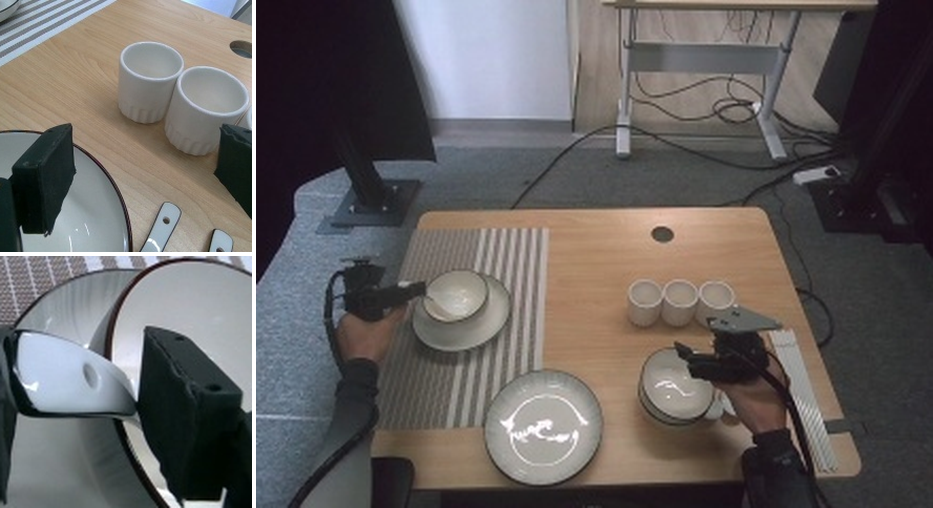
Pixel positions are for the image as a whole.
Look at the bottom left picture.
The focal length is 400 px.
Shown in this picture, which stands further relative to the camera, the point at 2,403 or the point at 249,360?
the point at 249,360

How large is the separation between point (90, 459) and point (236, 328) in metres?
0.092

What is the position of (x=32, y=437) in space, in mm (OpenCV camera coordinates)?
(-40, 23, 166)

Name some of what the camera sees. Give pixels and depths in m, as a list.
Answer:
- spoon handle (68,387): 0.092 m

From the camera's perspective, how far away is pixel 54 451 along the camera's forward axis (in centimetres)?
17.0

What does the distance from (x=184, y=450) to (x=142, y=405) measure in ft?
0.078

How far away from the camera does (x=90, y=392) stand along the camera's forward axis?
9.5 centimetres

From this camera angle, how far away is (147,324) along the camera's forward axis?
16.0 centimetres

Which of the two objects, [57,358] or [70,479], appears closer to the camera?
[57,358]

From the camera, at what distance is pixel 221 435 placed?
83 mm

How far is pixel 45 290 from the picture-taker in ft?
0.700

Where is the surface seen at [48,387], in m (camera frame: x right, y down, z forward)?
(-0.018, 0.001, 0.089)

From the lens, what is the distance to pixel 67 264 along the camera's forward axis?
22.9cm

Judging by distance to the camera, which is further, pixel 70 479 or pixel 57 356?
pixel 70 479

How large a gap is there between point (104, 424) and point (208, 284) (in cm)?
9.1

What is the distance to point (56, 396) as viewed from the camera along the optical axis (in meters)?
0.089

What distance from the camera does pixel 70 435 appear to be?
0.584ft
